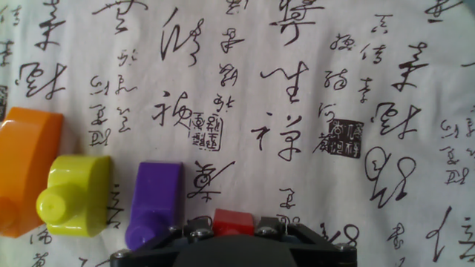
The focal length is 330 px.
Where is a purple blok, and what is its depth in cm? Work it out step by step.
Position in the image: (156, 214)
Endpoints: (132, 201), (180, 211)
Apparent span = sqrt((180 - 132)^2 + (211 - 201)^2) = 49 px
Real span: about 3.7 cm
Distance from the camera = focal length * real span / apparent span = 330 * 3.7 / 49 = 24.9 cm
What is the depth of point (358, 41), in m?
0.280
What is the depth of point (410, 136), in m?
0.282
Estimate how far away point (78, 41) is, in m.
0.278
